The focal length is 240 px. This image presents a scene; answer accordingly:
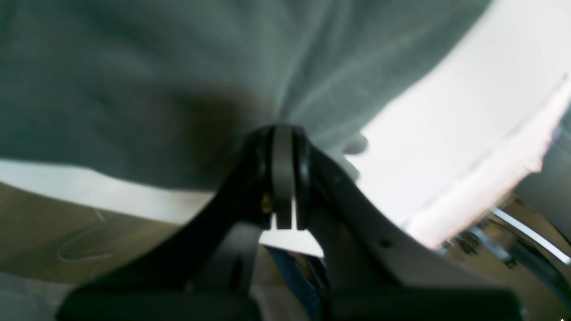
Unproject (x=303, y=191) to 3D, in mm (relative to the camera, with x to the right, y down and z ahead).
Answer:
(6, 11, 91)

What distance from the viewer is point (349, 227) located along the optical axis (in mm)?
65

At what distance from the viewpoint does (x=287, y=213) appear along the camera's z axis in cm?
9.7

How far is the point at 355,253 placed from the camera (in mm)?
63

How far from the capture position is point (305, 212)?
96mm

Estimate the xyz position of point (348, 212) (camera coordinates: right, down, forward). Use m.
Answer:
(0.017, 0.014, 0.068)

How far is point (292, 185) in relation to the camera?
93 mm

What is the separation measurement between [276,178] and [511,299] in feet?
0.224

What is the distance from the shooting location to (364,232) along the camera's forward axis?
6.1cm

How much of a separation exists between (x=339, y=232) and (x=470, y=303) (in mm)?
38

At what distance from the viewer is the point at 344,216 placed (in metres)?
0.067

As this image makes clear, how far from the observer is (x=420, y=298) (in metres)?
0.037

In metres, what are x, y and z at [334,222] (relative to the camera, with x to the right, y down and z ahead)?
(0.015, 0.019, 0.074)

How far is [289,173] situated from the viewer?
9.2 cm
